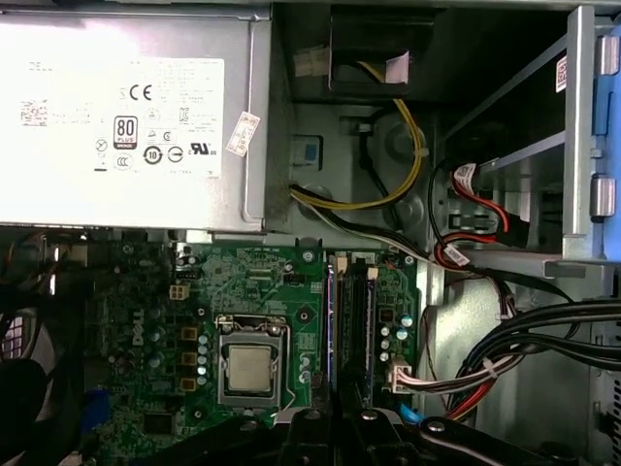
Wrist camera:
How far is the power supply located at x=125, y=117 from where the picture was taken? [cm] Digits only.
13.8

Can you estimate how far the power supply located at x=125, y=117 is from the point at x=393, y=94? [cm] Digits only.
9.7

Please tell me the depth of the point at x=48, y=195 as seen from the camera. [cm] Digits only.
13.9

